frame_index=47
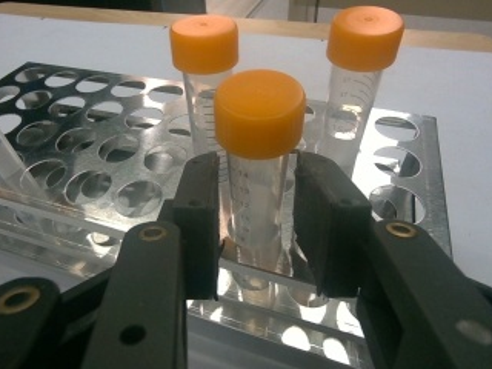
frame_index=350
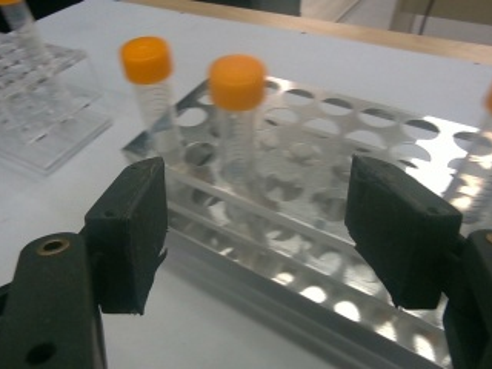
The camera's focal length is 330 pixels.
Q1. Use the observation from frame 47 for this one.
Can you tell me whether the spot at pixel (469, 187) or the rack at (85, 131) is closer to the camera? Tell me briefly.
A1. The rack at (85, 131), I think.

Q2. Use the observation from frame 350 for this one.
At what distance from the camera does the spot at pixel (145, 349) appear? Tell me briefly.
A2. Around 17.4 cm.

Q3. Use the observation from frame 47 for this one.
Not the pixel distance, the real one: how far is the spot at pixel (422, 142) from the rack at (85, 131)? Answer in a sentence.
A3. My estimate is 15.3 cm.

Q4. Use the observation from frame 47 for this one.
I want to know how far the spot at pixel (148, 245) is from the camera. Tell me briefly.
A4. Somewhere near 6.9 cm.

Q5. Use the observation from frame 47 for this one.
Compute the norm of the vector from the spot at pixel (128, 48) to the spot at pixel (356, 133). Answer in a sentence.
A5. They're about 34.8 cm apart.

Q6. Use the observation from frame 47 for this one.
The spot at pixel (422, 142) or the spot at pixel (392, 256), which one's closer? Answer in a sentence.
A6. The spot at pixel (392, 256) is closest.

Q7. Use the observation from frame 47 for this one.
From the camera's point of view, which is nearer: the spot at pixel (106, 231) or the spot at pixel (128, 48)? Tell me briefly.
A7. The spot at pixel (106, 231), it seems.

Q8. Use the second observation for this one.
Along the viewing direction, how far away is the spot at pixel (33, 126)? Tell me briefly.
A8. About 26.3 cm from the camera.

